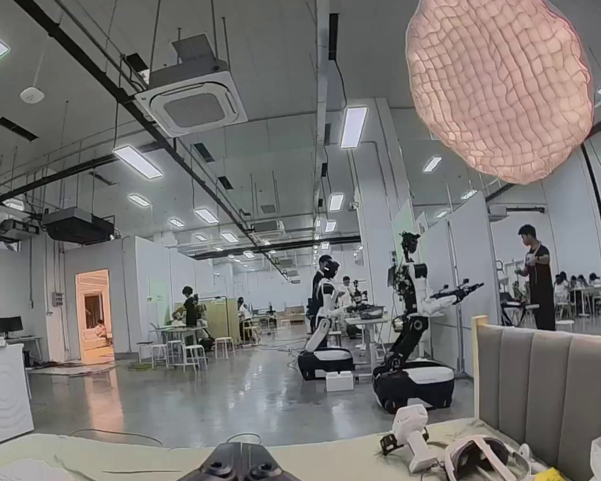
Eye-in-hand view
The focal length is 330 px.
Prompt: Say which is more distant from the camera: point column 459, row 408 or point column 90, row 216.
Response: Point column 90, row 216 is deeper.

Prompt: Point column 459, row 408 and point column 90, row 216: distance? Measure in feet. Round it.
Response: About 25ft apart.

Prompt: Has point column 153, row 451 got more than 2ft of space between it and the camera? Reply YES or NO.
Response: YES

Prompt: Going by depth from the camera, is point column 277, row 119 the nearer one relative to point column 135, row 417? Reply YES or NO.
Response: NO

